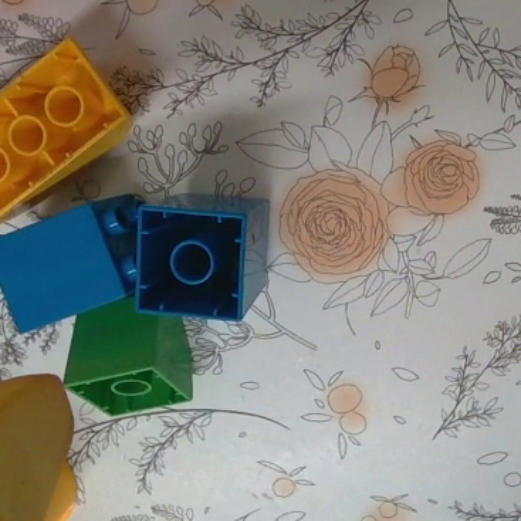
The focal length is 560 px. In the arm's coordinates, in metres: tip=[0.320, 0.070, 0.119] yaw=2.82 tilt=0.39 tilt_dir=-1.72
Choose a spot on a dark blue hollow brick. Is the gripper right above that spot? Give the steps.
Dark blue hollow brick: pixel (193, 260)
Where the gripper would land: (363, 272)
Error right in the picture ≈ -0.050 m
Error up in the picture ≈ 0.012 m
Picture right, in the arm's axes = (cos(yaw), sin(yaw)) = (cos(2.82), sin(2.82)) = (-0.949, 0.316)
Picture up, in the arm's axes = (-sin(yaw), cos(yaw)) = (-0.316, -0.949)
Move = error right × picture right + error up × picture up = -0.050 × (-0.949, 0.316) + 0.012 × (-0.316, -0.949) = (0.044, -0.027) m
New position = tip + move = (0.320, 0.070) + (0.044, -0.027) = (0.364, 0.043) m
Length of the move = √(0.044² + (-0.027)²) = 0.052 m
Lined up (within 0.02 m)? 0.052 ≥ 0.02, so no
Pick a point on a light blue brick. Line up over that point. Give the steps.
Light blue brick: pixel (58, 264)
Where the gripper would land: (363, 272)
Error right in the picture ≈ -0.094 m
Error up in the picture ≈ 0.010 m
Picture right, in the arm's axes = (cos(yaw), sin(yaw)) = (cos(2.82), sin(2.82)) = (-0.949, 0.316)
Picture up, in the arm's axes = (-sin(yaw), cos(yaw)) = (-0.316, -0.949)
Move = error right × picture right + error up × picture up = -0.094 × (-0.949, 0.316) + 0.010 × (-0.316, -0.949) = (0.086, -0.039) m
New position = tip + move = (0.320, 0.070) + (0.086, -0.039) = (0.406, 0.031) m
Length of the move = √(0.086² + (-0.039)²) = 0.094 m
Lined up before the move (within 0.02 m)? 0.094 ≥ 0.02, so no
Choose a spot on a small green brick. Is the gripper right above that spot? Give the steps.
Small green brick: pixel (129, 362)
Where the gripper would land: (363, 272)
Error right in the picture ≈ -0.074 m
Error up in the picture ≈ -0.022 m
Picture right, in the arm's axes = (cos(yaw), sin(yaw)) = (cos(2.82), sin(2.82)) = (-0.949, 0.316)
Picture up, in the arm's axes = (-sin(yaw), cos(yaw)) = (-0.316, -0.949)
Move = error right × picture right + error up × picture up = -0.074 × (-0.949, 0.316) + (-0.022) × (-0.316, -0.949) = (0.077, -0.003) m
New position = tip + move = (0.320, 0.070) + (0.077, -0.003) = (0.397, 0.067) m
Length of the move = √(0.077² + (-0.003)²) = 0.077 m
Lined up (within 0.02 m)? 0.077 ≥ 0.02, so no
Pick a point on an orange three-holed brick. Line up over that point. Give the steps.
Orange three-holed brick: pixel (27, 149)
Where the gripper would land: (363, 272)
Error right in the picture ≈ -0.109 m
Error up in the picture ≈ 0.047 m
Picture right, in the arm's axes = (cos(yaw), sin(yaw)) = (cos(2.82), sin(2.82)) = (-0.949, 0.316)
Picture up, in the arm's axes = (-sin(yaw), cos(yaw)) = (-0.316, -0.949)
Move = error right × picture right + error up × picture up = -0.109 × (-0.949, 0.316) + 0.047 × (-0.316, -0.949) = (0.089, -0.079) m
New position = tip + move = (0.320, 0.070) + (0.089, -0.079) = (0.409, -0.009) m
Length of the move = √(0.089² + (-0.079)²) = 0.119 m
Lined up before the move (within 0.02 m)? 0.119 ≥ 0.02, so no
